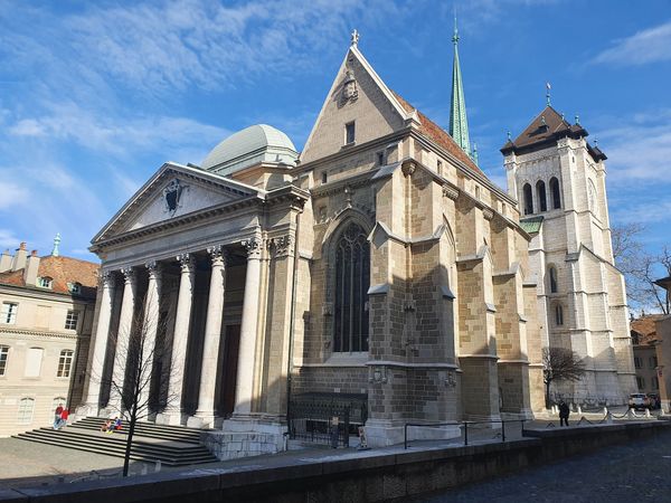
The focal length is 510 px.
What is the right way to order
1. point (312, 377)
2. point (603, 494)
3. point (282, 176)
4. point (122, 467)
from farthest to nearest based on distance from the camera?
point (282, 176) > point (312, 377) > point (122, 467) > point (603, 494)

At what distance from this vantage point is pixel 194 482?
530cm

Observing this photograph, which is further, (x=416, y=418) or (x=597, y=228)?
(x=597, y=228)

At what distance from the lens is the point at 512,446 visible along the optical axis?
11.0 meters

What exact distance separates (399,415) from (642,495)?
10725 millimetres

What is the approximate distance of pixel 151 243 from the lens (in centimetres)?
2997

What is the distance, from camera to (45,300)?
35.5 metres

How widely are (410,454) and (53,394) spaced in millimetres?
33985

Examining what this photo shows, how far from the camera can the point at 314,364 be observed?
2241 cm

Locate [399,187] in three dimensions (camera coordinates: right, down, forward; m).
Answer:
(2.74, -2.74, 21.72)

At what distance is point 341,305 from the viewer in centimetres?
2314

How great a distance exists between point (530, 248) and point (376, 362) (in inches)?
1622

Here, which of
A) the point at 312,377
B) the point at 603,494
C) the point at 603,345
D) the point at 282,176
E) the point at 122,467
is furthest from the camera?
the point at 603,345

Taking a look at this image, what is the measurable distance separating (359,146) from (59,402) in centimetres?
2738

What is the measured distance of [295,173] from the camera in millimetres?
26547

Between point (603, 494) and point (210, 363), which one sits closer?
point (603, 494)

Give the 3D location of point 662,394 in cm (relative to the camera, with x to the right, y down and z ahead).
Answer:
(2018, 879, 3141)

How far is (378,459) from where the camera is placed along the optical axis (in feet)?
24.6

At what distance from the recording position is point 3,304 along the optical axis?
3341cm

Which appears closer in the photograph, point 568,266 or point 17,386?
point 17,386

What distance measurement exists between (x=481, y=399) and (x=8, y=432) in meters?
29.1

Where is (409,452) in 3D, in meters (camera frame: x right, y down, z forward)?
(1.20, 3.24, 8.22)

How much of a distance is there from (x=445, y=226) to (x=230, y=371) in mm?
13915
